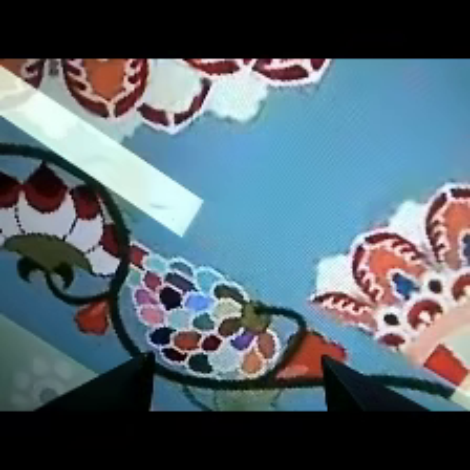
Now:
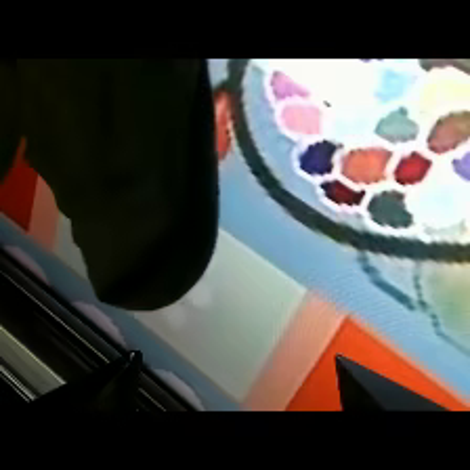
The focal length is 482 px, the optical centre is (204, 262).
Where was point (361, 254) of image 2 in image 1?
[185, 387]
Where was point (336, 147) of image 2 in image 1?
[171, 331]
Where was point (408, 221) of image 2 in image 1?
[209, 369]
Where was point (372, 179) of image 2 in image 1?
[191, 348]
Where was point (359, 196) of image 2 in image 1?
[184, 356]
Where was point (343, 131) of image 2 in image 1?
[174, 322]
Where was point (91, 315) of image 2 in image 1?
out of view
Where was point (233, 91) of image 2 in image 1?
[112, 296]
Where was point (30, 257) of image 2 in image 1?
out of view
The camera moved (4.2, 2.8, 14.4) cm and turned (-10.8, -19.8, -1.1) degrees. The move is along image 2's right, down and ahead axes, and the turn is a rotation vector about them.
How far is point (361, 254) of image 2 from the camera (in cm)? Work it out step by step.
Same point in image 1: (185, 387)
Lens distortion: small
Without the rotation = (185, 387) rotated by (10.8, 19.8, 1.1) degrees = (353, 297)
Disparity in y = 297 - 254 = 43 px
Pixels from centre = 297 - 262 = 35 px
Depth = (focal length · move down - pixels from centre · move ahead) / disparity = (482 · 2.8 - 35 · 14.4) / 43 = (1349.6 - 504) / 43 = 845.6 / 43 = 19.7 cm
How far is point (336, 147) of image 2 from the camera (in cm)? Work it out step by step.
Same point in image 1: (171, 331)
Lens distortion: small
Without the rotation = (171, 331) rotated by (10.8, 19.8, 1.1) degrees = (341, 241)
Disparity in y = 241 - 147 = 94 px
Pixels from centre = 241 - 262 = -21 px
Depth = (focal length · move down - pixels from centre · move ahead) / disparity = (482 · 2.8 - (-21) · 14.4) / 94 = (1349.6 - (-302.4)) / 94 = 1652 / 94 = 17.6 cm
